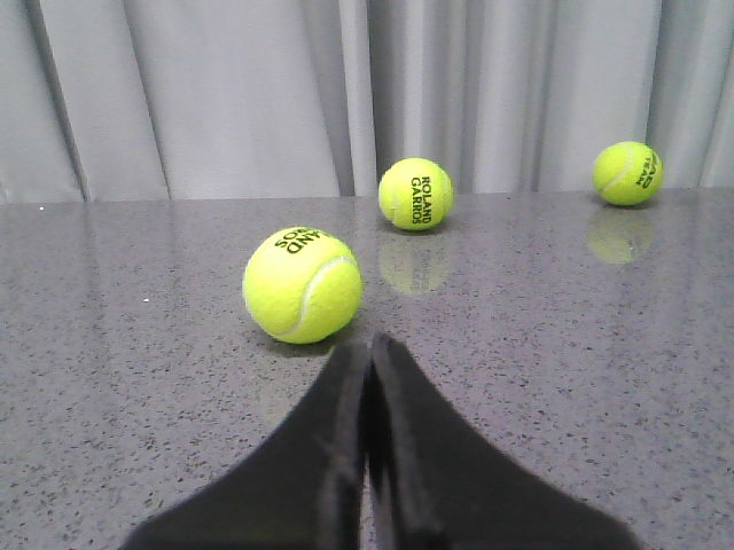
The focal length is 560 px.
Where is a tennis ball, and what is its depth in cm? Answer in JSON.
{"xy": [302, 280], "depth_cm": 30.0}
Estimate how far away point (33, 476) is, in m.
0.237
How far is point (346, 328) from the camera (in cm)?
35.2
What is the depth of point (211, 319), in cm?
37.0
